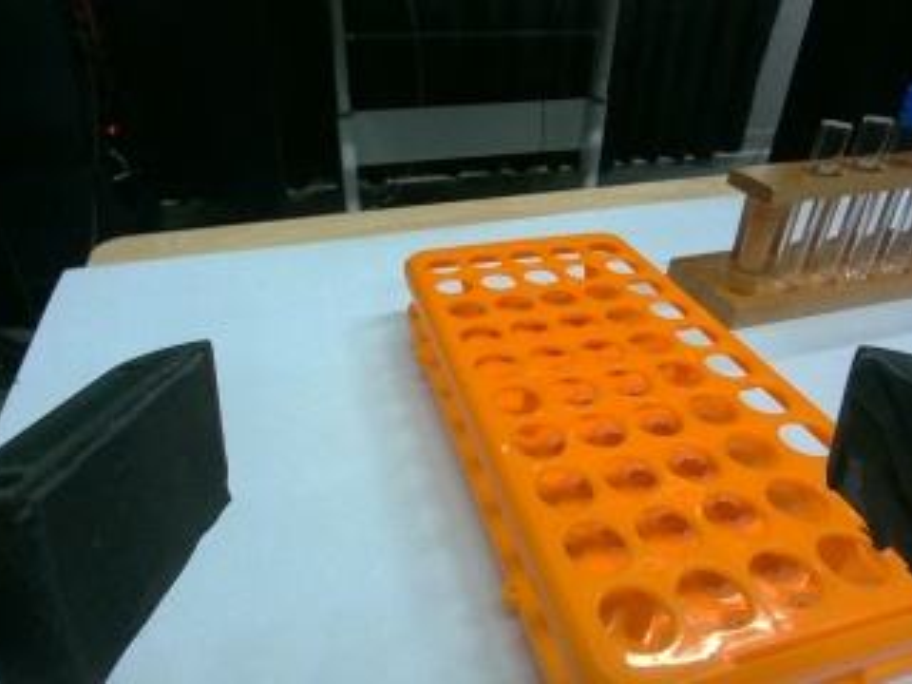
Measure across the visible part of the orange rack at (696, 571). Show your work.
Physical span ≈ 12.6 cm
Edges: (489, 528), (815, 407)
Span in pixels = √((815 − 489)² + (528 − 407)²) = 348 px
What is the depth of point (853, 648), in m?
0.153
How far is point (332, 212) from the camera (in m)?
2.109
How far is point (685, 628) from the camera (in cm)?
15.3
